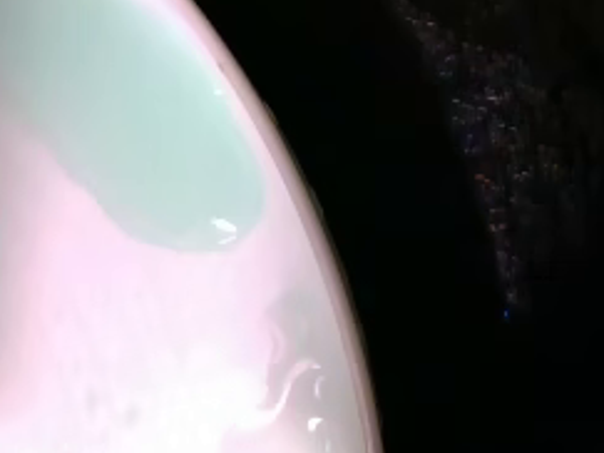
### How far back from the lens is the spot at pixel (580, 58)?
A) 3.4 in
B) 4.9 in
A

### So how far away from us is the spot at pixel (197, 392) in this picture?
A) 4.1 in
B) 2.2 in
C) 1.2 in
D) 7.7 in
A

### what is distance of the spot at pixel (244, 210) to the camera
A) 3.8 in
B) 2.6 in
A

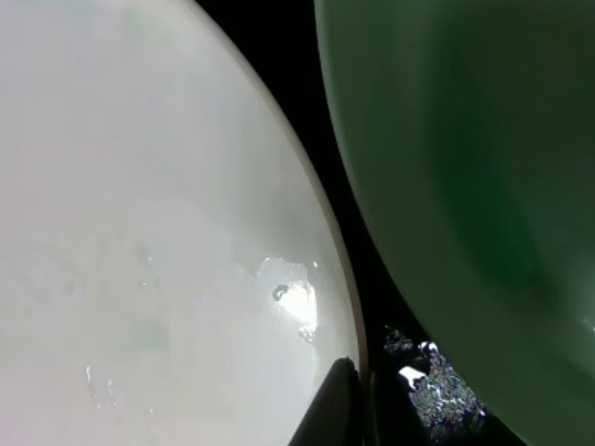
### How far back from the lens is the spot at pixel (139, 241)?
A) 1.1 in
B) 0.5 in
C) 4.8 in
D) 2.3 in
C

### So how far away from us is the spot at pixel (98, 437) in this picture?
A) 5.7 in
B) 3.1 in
A

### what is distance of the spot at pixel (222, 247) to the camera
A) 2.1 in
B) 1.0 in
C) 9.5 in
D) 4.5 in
D

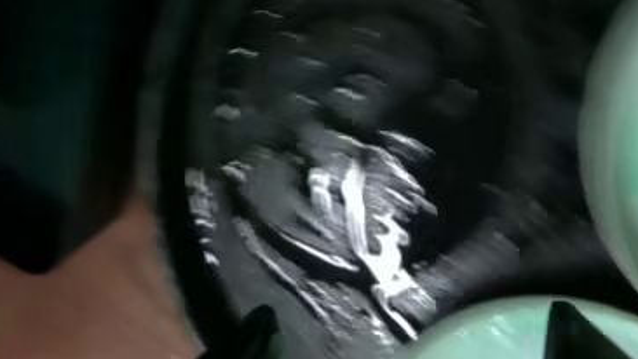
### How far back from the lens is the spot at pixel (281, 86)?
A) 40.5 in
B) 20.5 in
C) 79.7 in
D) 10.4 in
D

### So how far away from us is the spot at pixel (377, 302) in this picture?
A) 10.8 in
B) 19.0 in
A

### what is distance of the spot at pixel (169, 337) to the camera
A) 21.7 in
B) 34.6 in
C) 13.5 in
C

